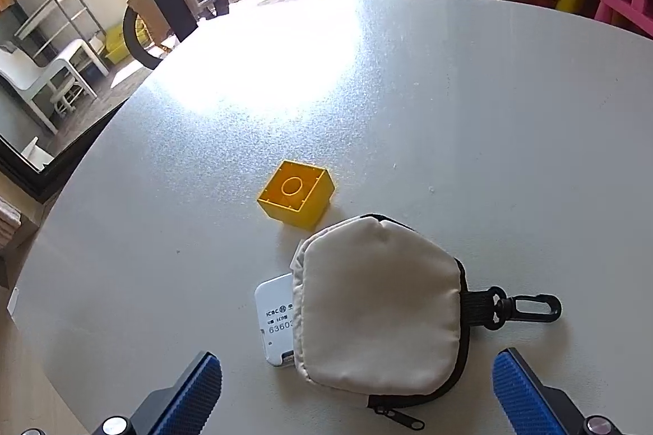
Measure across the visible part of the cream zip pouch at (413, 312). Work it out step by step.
Real span ≈ 7.8 cm
Edge pixels: (368, 407), (444, 250)
Span in the image = √((444 − 368)² + (407 − 250)²) = 174 px
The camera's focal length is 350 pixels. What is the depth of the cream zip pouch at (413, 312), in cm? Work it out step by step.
Depth = focal length × real span ÷ span in the image = 350 × 7.8 ÷ 174 = 15.7 cm
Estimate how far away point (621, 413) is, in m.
0.118
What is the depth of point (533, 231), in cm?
17.0
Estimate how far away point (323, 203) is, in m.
0.199
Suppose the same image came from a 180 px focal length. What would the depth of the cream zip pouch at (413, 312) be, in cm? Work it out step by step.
Depth = focal length × real span ÷ span in the image = 180 × 7.8 ÷ 174 = 8.1 cm
